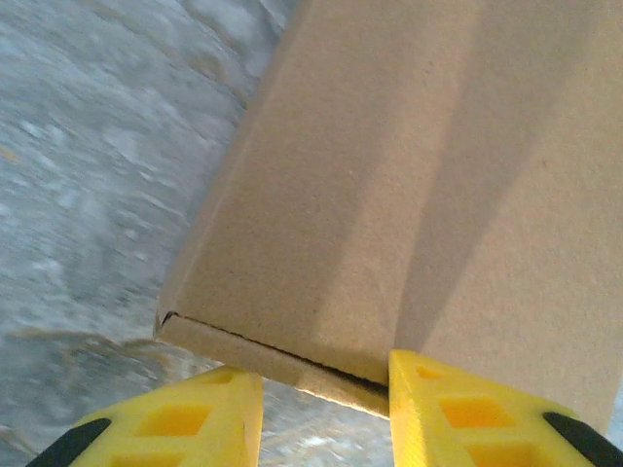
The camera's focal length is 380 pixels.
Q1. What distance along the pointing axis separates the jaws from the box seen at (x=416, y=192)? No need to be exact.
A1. 1 in

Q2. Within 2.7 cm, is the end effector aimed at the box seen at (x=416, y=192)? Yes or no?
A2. no

